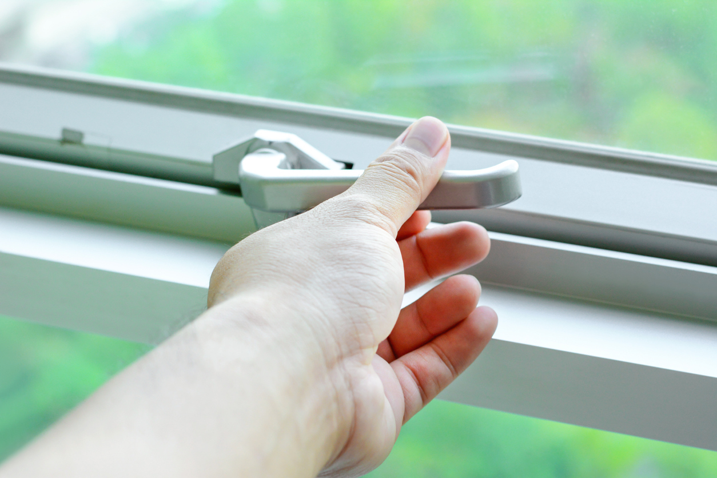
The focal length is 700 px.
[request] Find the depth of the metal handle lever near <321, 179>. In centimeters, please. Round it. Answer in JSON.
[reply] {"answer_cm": 31}
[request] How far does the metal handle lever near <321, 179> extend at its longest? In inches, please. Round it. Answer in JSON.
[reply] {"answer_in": 5}
